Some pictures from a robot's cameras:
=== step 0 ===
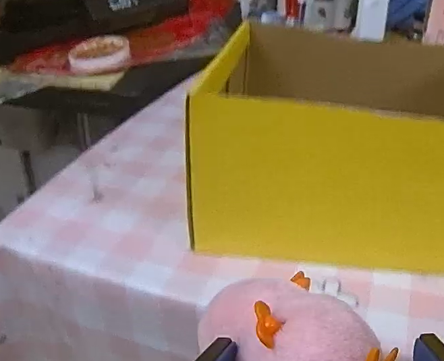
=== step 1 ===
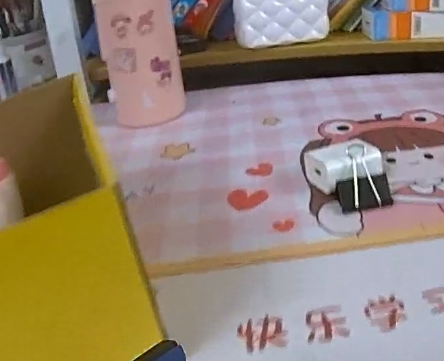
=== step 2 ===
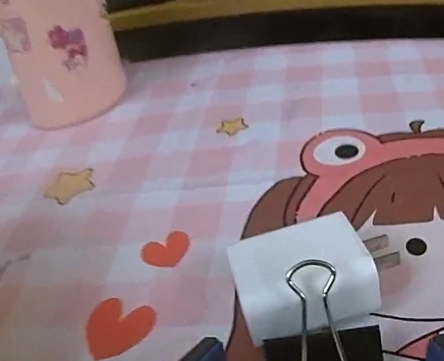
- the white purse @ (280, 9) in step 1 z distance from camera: 630 millimeters
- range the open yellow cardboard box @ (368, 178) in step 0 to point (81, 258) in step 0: 203 millimeters
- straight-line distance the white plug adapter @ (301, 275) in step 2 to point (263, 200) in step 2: 89 millimeters
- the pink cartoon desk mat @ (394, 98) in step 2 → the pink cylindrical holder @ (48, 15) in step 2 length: 243 millimeters
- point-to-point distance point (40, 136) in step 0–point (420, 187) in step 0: 1034 millimeters
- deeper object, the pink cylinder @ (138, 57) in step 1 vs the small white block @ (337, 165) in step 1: The pink cylinder
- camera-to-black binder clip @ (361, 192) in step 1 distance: 371 millimeters
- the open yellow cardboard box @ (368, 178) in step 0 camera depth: 302 millimeters
